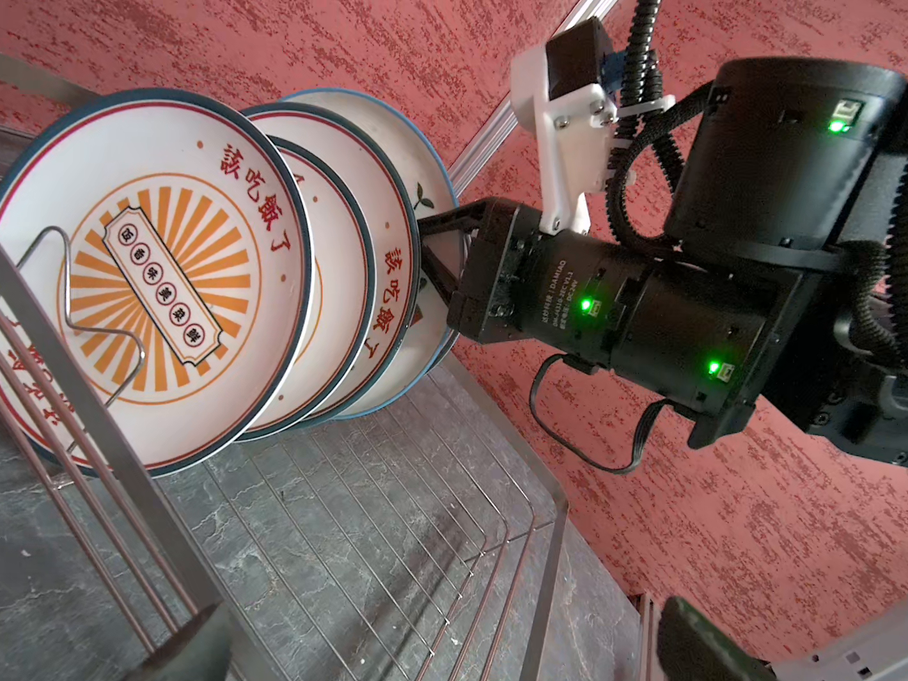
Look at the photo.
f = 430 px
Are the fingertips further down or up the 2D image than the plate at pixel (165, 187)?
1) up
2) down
2
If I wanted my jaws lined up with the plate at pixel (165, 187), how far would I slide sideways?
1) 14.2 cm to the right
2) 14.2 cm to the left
2
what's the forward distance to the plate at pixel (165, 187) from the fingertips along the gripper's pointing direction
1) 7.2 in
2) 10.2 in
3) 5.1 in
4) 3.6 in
1
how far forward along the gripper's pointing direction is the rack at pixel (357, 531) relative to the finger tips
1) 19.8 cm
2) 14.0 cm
1
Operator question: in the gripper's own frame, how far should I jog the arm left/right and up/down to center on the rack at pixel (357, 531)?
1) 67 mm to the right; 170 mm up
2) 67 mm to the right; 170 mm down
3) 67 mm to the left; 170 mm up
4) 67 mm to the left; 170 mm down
4
